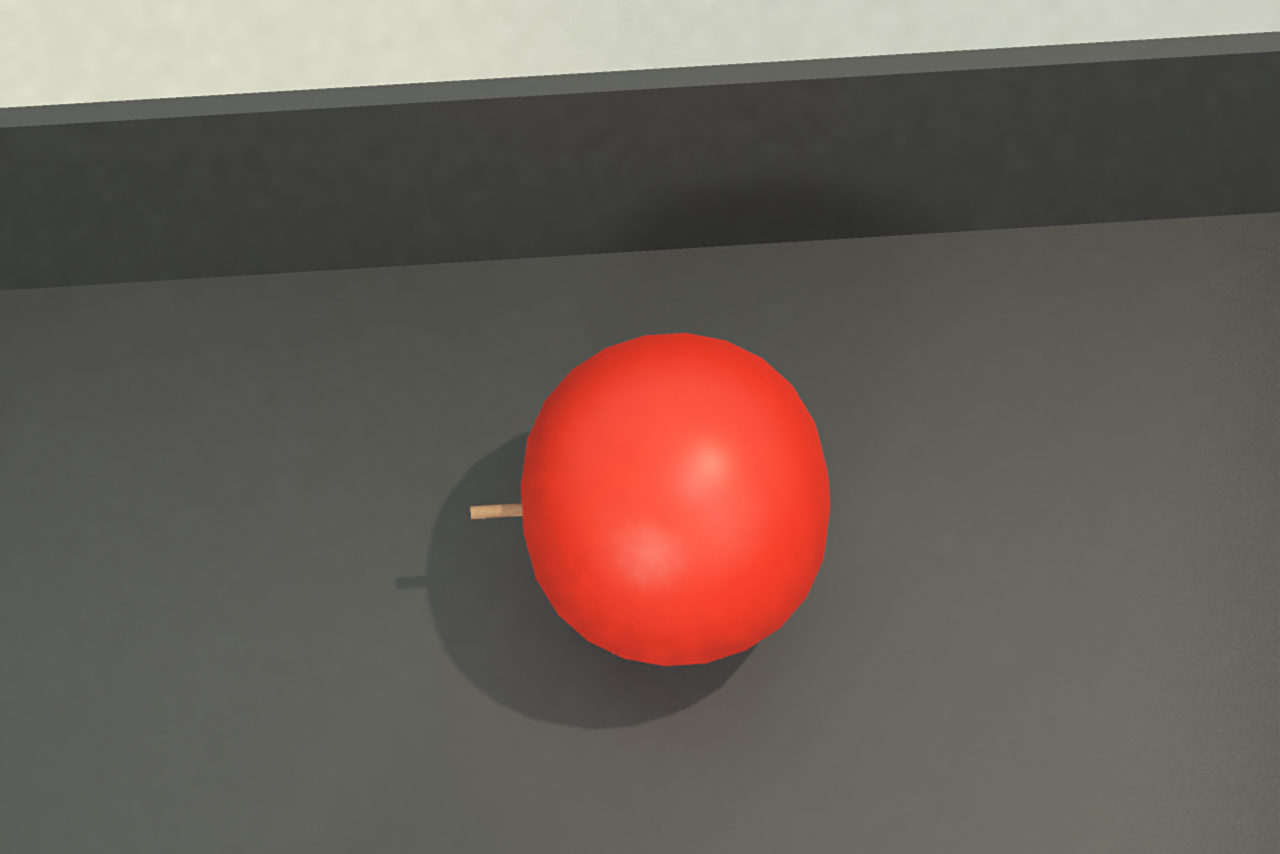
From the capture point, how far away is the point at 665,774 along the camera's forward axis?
2.723 feet

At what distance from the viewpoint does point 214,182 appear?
834 mm

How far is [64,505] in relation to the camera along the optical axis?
2.798 feet

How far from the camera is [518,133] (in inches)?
32.45

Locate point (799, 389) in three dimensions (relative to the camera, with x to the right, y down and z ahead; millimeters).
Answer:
(33, -8, 864)

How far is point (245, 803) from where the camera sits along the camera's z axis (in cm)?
82.7

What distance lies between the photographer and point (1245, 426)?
33.91 inches

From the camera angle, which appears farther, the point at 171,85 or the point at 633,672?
the point at 171,85

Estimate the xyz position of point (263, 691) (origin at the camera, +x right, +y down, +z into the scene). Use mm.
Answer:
(-76, 53, 837)

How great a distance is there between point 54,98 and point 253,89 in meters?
0.093

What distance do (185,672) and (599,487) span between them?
10.4 cm

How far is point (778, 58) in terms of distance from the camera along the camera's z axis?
1.947 metres

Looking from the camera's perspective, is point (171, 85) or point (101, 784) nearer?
point (101, 784)

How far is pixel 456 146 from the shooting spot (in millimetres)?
827

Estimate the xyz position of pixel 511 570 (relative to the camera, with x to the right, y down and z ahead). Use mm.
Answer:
(-26, 29, 848)

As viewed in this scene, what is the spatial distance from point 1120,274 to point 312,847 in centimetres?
21.0

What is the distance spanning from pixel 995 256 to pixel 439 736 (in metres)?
0.158

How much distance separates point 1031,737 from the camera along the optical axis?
83.4cm

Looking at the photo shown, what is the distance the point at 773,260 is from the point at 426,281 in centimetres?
7.3

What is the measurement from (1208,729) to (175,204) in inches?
9.23
